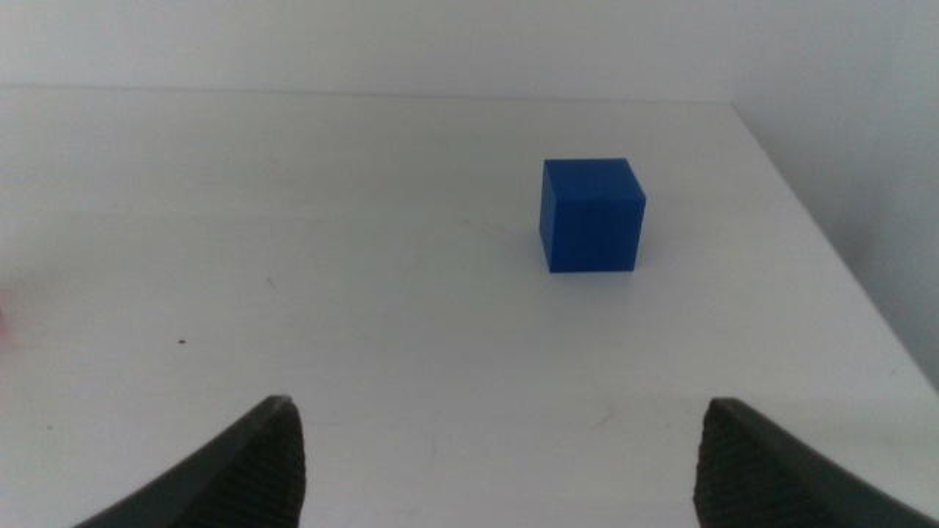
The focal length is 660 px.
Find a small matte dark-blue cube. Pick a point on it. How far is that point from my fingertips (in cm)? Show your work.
Where the fingertips would meet: pixel (500, 446), depth: about 11.9 cm
Small matte dark-blue cube: pixel (590, 214), depth: about 37.5 cm
Forward = object depth - fingertip depth = 37.5 - 11.9 = 25.6 cm
Right of the fingertips: about 6.7 cm
Down from the fingertips: about -6.2 cm
Straight-line distance = sqrt(forward^2 + right^2 + down^2) = sqrt(25.6^2 + 6.7^2 + (-6.2)^2) = 27.2 cm
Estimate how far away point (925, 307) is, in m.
0.51
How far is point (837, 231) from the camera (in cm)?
65.9
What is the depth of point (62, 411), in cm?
30.7
